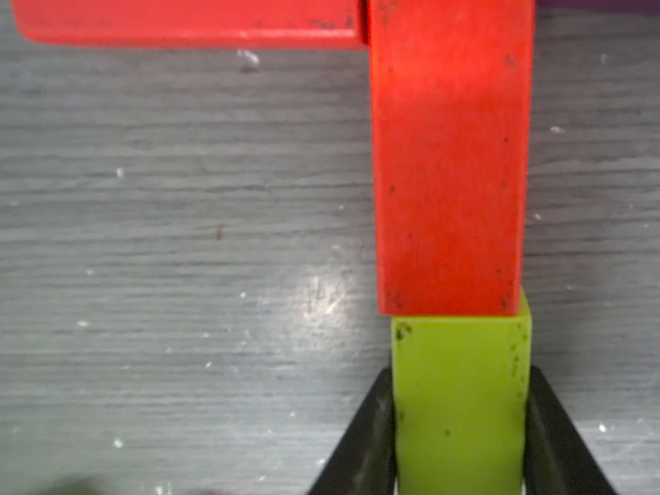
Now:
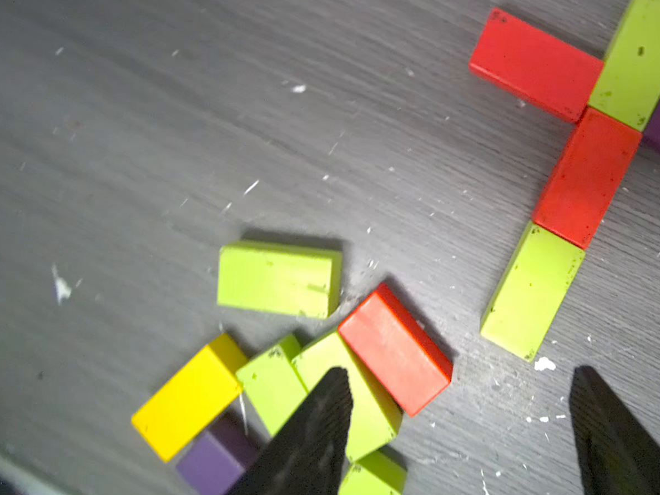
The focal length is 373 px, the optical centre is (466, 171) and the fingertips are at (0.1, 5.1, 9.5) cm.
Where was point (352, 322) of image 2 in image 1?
out of view
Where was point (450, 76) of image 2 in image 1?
[68, 80]
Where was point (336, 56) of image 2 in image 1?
out of view
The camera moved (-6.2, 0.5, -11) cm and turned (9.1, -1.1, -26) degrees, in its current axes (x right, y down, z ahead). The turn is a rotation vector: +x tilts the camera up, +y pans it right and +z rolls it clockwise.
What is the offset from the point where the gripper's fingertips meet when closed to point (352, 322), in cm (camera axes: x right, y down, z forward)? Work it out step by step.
In image 1: out of view, so can't triangulate
Depth ≈ 19.2 cm
Right of the camera ≈ -5.8 cm
Down from the camera ≈ 7.2 cm
From the fingertips = (right, down, depth) - fingertips = (-5.8, 7.2, 19.2) - (0.1, 5.1, 9.5) = (-5.9, 2.1, 9.7) cm
Between the fingers? no
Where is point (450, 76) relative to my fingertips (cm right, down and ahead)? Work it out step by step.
In image 1: (68, 80)
Lens distortion: small
Without the rotation = (68, 80) rotated by (-9.1, 1.1, 26) degrees = (166, -10)
Disparity in x = 166 - 450 = -284 px
Pixels from centre = 166 - 466 = -300 px
Depth = (focal length * move right - pixels from centre * move ahead) / disparity = (373 * (-6.2) - (-300) * (-11)) / (-284) = (-2312.6 - 3300) / (-284) = -5612.6 / (-284) = 19.8 cm
Right of the camera ≈ -0.8 cm
Down from the camera ≈ -4.7 cm
From the fingertips = (right, down, depth) - fingertips = (-0.8, -4.7, 19.8) - (0.1, 5.1, 9.5) = (-0.9, -9.8, 10.3) cm
Between the fingers? no
